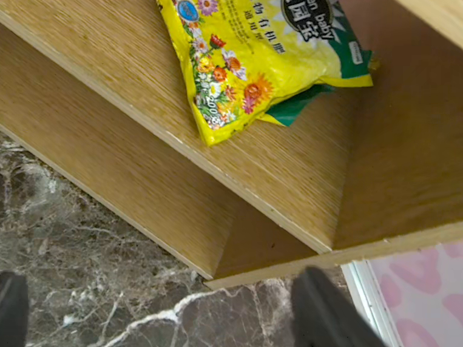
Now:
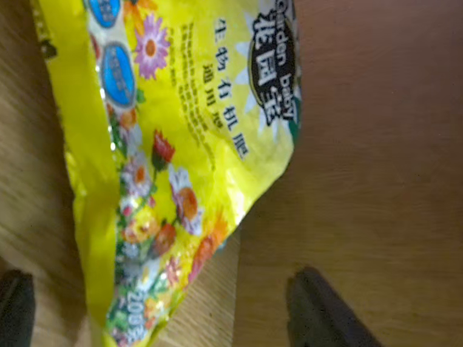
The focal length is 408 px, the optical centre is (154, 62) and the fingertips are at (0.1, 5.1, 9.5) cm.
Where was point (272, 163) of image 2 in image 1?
[310, 59]
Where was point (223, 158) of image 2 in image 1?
[261, 50]
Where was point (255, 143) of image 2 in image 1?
[293, 48]
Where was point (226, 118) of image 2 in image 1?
[266, 36]
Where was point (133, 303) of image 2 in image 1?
[210, 102]
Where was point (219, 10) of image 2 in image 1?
out of view
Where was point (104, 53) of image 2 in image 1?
[179, 3]
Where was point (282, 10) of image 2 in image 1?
out of view
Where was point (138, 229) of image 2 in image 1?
[202, 66]
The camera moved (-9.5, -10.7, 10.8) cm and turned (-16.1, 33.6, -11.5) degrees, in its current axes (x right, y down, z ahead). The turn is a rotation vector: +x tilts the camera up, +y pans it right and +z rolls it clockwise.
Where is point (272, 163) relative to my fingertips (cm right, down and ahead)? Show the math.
In image 1: (310, 59)
Lens distortion: small
Without the rotation = (310, 59) rotated by (16.1, -33.6, 11.5) degrees = (73, -52)
Disparity in y = -52 - 163 = -215 px
Pixels from centre = -52 - 62 = -114 px
Depth = (focal length * move down - pixels from centre * move ahead) / disparity = (408 * (-10.7) - (-114) * 10.8) / (-215) = (-4365.6 - (-1231.2)) / (-215) = -3134.4 / (-215) = 14.6 cm
Right of the camera ≈ 4.2 cm
Down from the camera ≈ 3.4 cm
Offset = (right, down, depth) - fingertips = (4.2, 3.4, 14.6) - (0.1, 5.1, 9.5) = (4.1, -1.7, 5.1) cm
Would the fingertips close on that exact spot? no
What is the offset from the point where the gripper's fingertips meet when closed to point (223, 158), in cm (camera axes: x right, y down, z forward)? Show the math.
In image 1: (261, 50)
Lens distortion: small
Without the rotation = (261, 50) rotated by (16.1, -33.6, 11.5) degrees = (27, -75)
Disparity in y = -75 - 158 = -233 px
Pixels from centre = -75 - 62 = -137 px
Depth = (focal length * move down - pixels from centre * move ahead) / disparity = (408 * (-10.7) - (-137) * 10.8) / (-233) = (-4365.6 - (-1479.6)) / (-233) = -2886 / (-233) = 12.4 cm
Right of the camera ≈ 2.1 cm
Down from the camera ≈ 2.7 cm
Offset = (right, down, depth) - fingertips = (2.1, 2.7, 12.4) - (0.1, 5.1, 9.5) = (2.0, -2.4, 2.9) cm
Would the fingertips close on that exact spot? no
